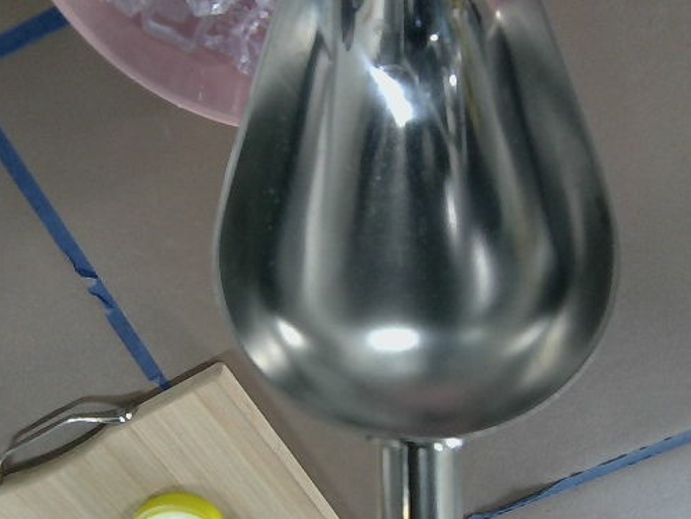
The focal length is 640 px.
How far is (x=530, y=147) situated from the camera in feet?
0.414

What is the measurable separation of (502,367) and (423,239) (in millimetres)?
28

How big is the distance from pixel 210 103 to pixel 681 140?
0.865ft

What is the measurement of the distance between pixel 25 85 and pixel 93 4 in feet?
0.349

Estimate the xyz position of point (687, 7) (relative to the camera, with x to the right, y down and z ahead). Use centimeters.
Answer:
(17.9, -13.2, 33.5)

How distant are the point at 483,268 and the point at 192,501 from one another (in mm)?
346

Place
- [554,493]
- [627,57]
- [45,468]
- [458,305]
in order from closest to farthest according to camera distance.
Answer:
[458,305] → [627,57] → [45,468] → [554,493]

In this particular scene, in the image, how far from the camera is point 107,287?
37.5 centimetres

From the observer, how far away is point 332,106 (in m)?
0.125

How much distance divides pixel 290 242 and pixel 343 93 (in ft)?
0.100

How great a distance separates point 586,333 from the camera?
12.6cm

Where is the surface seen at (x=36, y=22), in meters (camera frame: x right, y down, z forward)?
(-0.152, -0.117, 0.325)

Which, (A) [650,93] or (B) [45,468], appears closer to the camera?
(A) [650,93]

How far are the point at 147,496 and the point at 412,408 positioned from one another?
34.6 centimetres

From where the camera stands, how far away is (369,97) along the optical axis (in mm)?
125

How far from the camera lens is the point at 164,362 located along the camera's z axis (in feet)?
1.294

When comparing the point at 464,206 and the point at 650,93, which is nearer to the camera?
the point at 464,206

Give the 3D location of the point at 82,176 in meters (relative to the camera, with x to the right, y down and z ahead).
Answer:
(-0.142, -0.044, 0.352)

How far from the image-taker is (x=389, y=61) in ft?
0.408

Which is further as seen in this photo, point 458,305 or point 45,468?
point 45,468

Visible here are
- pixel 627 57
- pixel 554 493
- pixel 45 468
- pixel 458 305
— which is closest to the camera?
pixel 458 305

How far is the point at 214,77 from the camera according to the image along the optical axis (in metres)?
0.273

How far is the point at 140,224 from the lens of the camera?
363 mm
